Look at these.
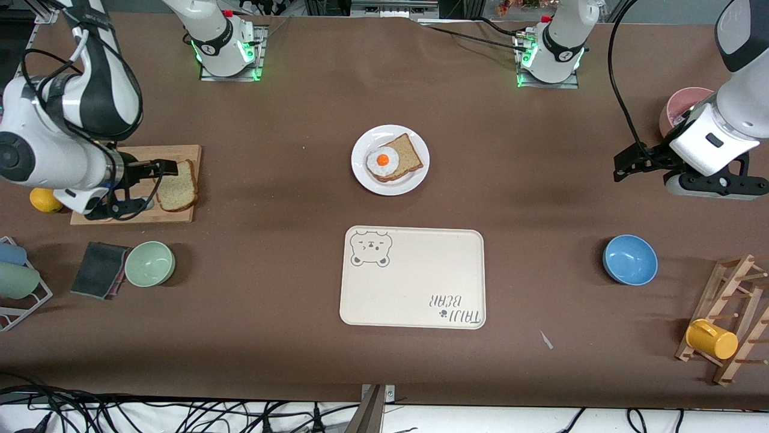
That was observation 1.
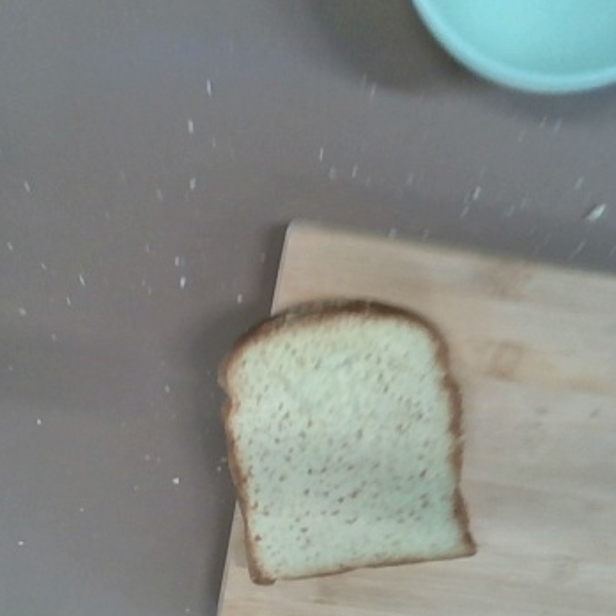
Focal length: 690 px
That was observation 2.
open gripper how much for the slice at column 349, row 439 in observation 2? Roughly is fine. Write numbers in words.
One hundred six millimetres
